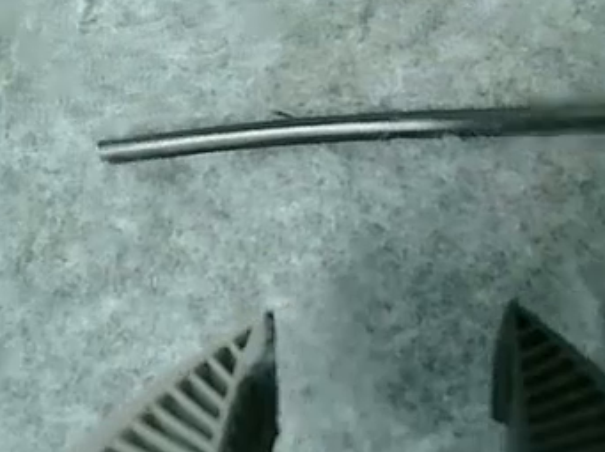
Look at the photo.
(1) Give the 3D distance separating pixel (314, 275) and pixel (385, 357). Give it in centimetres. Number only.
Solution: 2.0
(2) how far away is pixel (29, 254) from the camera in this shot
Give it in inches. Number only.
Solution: 6.5
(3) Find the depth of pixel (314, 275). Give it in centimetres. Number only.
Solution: 14.7
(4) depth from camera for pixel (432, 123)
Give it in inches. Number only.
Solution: 5.6
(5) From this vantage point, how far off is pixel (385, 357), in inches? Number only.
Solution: 5.6
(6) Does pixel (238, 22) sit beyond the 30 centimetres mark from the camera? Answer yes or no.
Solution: no
